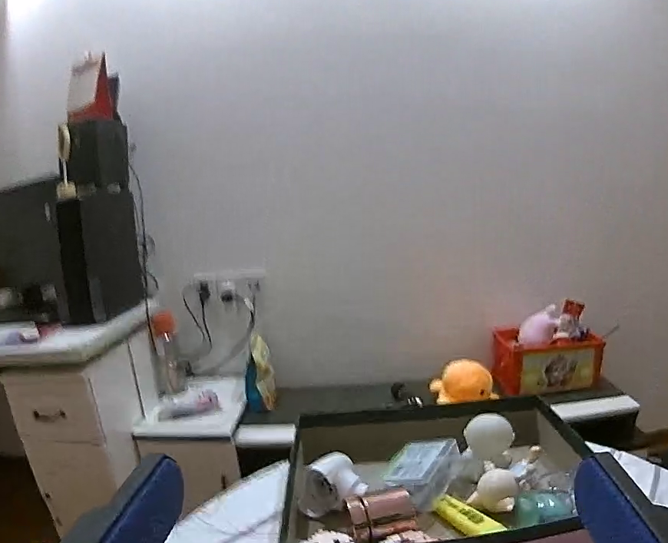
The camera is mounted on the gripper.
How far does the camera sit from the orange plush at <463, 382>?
4.0 feet
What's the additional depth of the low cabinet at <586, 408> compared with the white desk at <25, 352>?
0.6 feet
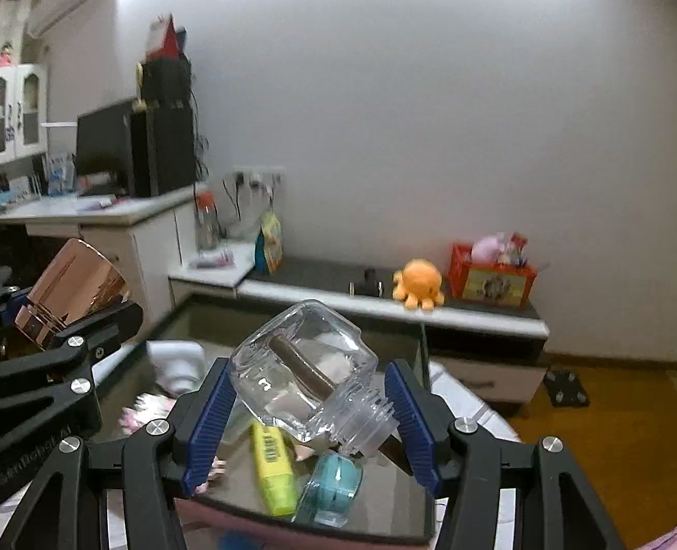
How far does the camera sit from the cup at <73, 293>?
0.3 feet
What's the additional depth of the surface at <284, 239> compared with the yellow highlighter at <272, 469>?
4.0 feet
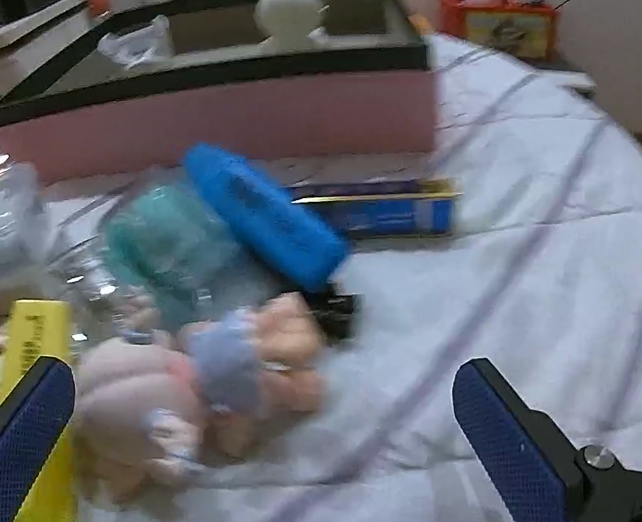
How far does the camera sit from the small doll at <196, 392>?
0.4 feet
